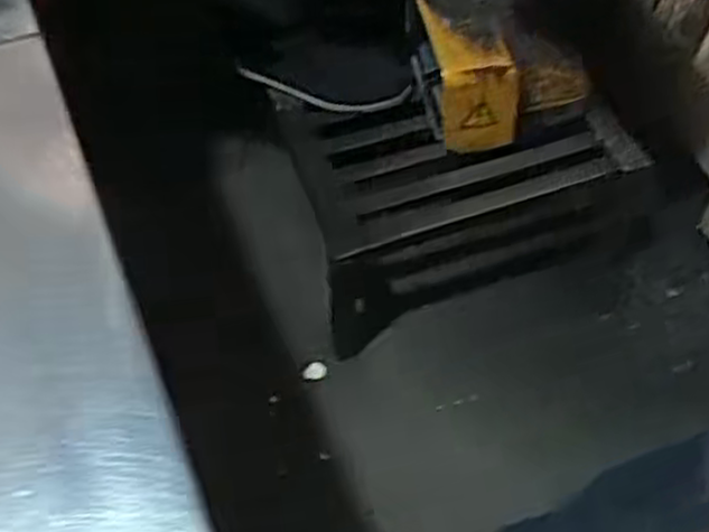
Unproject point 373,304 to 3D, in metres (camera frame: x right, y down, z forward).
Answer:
(0.029, 0.058, 1.304)

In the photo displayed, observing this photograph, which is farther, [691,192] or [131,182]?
[691,192]

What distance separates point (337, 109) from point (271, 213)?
222mm

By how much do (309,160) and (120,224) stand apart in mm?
310

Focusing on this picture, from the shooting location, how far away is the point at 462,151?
117.4 cm

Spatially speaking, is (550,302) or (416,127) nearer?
(416,127)

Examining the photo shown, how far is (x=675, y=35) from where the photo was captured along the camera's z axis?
4.202 feet

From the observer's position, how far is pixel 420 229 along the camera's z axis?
1126 millimetres

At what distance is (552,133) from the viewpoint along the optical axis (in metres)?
1.200

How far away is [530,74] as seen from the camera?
1.154 meters

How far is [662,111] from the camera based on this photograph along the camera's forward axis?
1291 millimetres

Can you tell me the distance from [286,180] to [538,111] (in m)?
0.411

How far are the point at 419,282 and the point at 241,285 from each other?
0.284m

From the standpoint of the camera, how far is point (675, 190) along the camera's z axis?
1.386 m

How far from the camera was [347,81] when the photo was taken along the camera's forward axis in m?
1.317

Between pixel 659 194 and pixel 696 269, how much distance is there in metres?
0.136

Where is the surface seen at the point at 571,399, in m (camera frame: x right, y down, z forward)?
(0.342, 0.210, 1.332)

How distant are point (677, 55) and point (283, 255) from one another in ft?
2.233

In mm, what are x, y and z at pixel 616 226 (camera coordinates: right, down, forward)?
(429, -64, 1389)

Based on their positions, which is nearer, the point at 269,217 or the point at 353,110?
the point at 353,110

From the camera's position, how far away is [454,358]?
4.344ft
